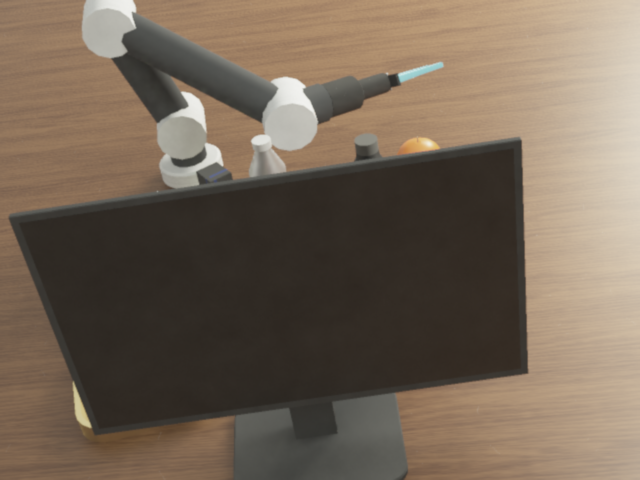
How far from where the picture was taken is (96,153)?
2.014 meters

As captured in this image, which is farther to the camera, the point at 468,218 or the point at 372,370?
the point at 372,370

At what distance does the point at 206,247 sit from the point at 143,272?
0.079 meters

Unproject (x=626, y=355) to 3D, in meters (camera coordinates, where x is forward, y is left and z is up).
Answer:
(1.361, -0.413, -0.156)

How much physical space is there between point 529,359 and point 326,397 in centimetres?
30.7

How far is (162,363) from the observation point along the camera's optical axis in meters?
1.206

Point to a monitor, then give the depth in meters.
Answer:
(291, 302), 1.162 meters

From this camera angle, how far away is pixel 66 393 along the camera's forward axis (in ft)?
4.783

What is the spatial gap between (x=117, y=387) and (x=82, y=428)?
0.601 ft

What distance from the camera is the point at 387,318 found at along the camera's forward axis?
1184 millimetres

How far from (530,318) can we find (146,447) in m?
0.567

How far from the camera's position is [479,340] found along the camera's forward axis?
1.213 m

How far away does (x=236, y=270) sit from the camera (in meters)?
1.130

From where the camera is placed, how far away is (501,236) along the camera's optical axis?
1124 mm

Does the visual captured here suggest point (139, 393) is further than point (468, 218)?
Yes

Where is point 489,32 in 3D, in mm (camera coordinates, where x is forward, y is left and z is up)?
(2198, -369, 452)

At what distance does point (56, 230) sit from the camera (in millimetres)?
1085

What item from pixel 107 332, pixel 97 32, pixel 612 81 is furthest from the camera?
pixel 612 81
